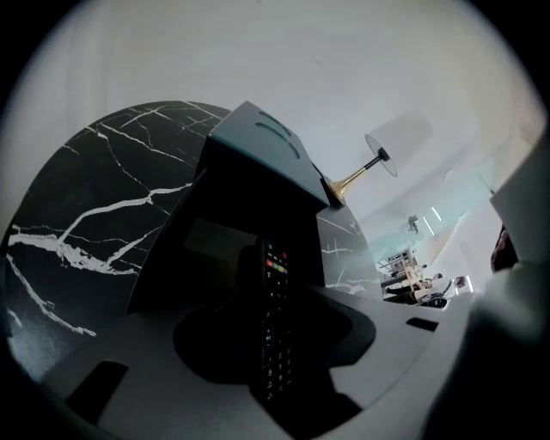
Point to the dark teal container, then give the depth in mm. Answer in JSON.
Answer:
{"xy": [259, 147], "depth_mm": 117}

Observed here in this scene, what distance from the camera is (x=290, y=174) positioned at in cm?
12.7

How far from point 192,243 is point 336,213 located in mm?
376

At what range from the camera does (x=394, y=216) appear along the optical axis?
32.30 inches

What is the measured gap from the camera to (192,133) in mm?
170

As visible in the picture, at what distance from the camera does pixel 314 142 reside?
468 millimetres

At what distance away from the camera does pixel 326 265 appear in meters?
0.20

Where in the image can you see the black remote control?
[272, 318]

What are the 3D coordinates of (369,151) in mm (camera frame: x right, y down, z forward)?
(435, -316, 471)

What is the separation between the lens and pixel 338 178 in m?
0.60

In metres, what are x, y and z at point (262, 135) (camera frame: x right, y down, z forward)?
(-0.015, -0.107, 0.144)

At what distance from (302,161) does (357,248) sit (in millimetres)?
313

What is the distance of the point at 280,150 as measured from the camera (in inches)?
5.92

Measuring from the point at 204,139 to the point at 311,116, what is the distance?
409 millimetres

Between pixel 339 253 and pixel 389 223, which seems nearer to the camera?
pixel 339 253

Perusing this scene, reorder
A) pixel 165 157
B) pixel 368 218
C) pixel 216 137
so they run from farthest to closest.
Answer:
pixel 368 218 → pixel 165 157 → pixel 216 137

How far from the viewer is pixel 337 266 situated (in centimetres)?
22.3

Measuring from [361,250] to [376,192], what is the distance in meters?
0.53

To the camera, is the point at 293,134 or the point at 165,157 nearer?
the point at 165,157
